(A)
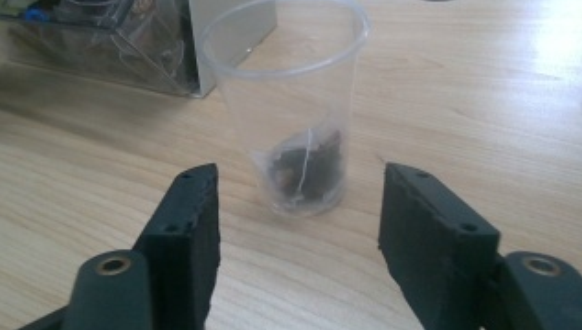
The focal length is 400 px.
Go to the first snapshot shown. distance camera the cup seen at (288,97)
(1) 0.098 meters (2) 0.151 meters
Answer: 2
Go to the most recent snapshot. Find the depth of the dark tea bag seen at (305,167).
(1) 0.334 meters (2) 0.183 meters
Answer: 2
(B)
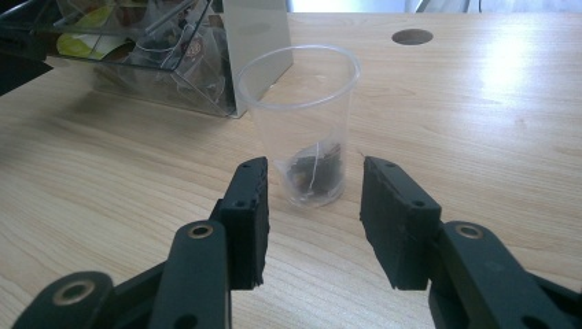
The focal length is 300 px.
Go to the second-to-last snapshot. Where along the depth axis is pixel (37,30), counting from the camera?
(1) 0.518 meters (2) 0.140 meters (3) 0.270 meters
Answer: 3
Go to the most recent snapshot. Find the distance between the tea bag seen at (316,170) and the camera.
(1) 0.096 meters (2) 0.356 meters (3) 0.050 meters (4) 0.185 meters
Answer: 4
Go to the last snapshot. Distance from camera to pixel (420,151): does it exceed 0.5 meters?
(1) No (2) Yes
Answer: 1
